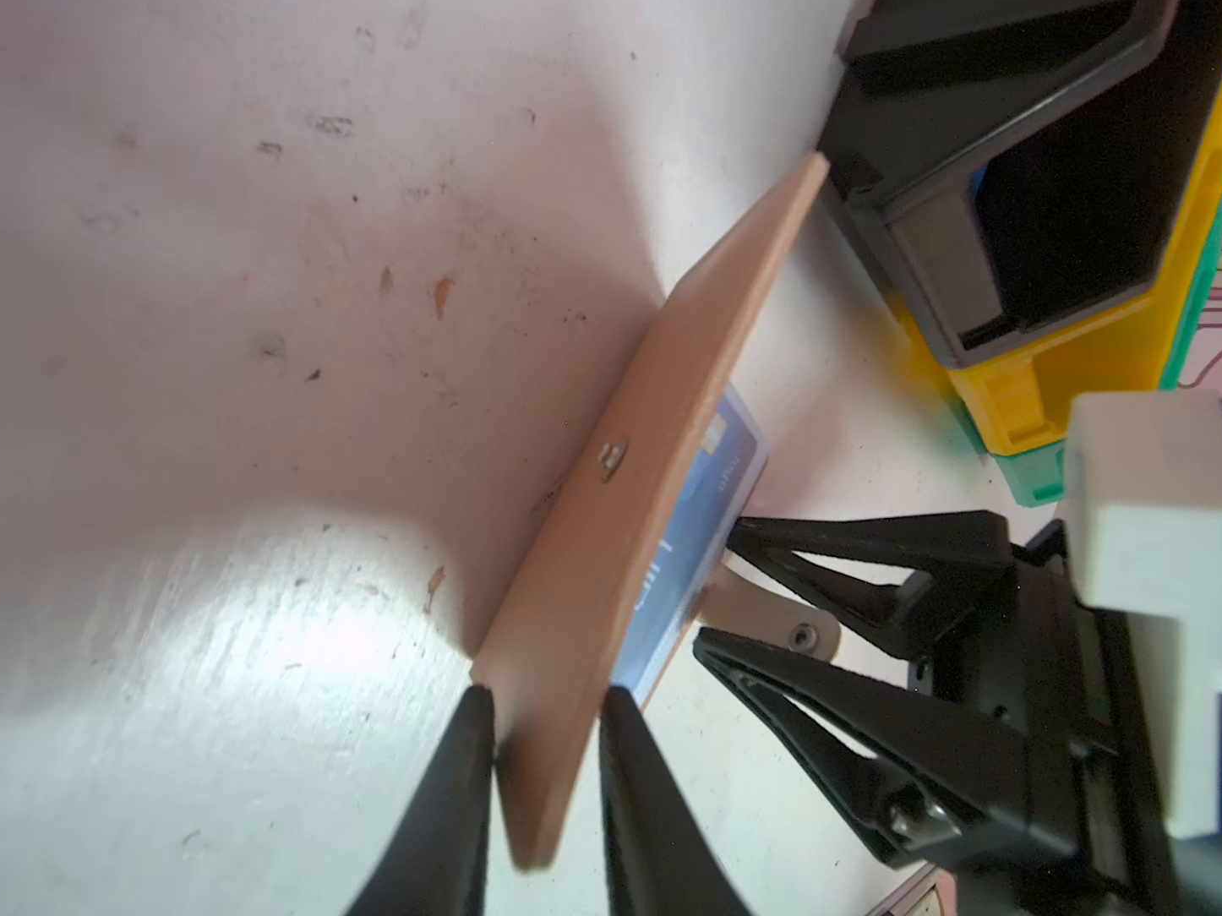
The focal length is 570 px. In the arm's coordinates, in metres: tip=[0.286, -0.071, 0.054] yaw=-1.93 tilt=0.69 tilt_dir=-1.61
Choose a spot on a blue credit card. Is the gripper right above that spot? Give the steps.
Blue credit card: at (729, 460)
Where the gripper would land: (526, 713)
Gap right in the image: about 0.107 m
Gap up in the image: about 0.009 m
Image right, in the arm's axes = (cos(yaw), sin(yaw)) = (cos(-1.93), sin(-1.93)) = (-0.352, -0.936)
Image up, in the arm's axes = (-sin(yaw), cos(yaw)) = (0.936, -0.352)
Move = gap right * image right + gap up * image up = 0.107 * (-0.352, -0.936) + 0.009 * (0.936, -0.352) = (-0.029, -0.103) m
Goal = tip + move = (0.286, -0.071) + (-0.029, -0.103) = (0.257, -0.174) m
Length of the move = sqrt((-0.029)^2 + (-0.103)^2) = 0.107 m
Lined up (within 0.02 m)? 0.107 >= 0.02, so no
